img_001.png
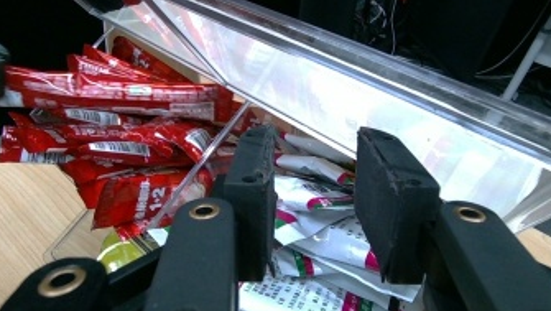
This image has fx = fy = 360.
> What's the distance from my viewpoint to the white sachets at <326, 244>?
16.6 cm.
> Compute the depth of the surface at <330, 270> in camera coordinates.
16.9 cm.
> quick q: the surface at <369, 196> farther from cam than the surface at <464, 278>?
Yes.
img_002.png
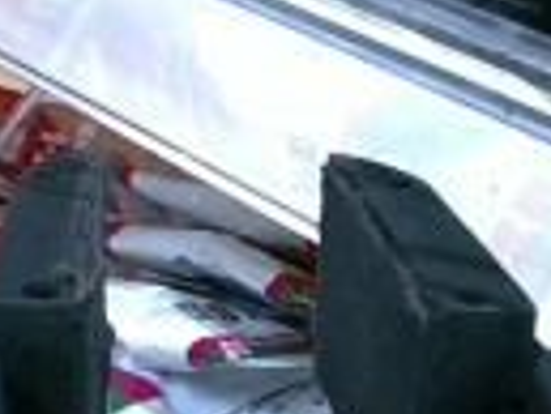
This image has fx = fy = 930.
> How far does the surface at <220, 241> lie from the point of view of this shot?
19.2 cm.
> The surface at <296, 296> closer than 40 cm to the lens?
Yes.
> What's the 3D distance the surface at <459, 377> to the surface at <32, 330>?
3.4 cm.
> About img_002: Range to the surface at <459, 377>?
7.8 cm.
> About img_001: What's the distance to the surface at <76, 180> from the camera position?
19.5 cm.
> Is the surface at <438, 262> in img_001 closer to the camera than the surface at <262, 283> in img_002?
Yes.
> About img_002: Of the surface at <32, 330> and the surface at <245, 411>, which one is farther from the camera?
The surface at <245, 411>.
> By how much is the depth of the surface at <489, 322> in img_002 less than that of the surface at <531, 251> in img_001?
32.5 cm.
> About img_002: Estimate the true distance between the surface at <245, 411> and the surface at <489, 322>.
10.1 cm.
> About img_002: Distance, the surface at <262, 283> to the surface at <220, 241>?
1.6 cm.
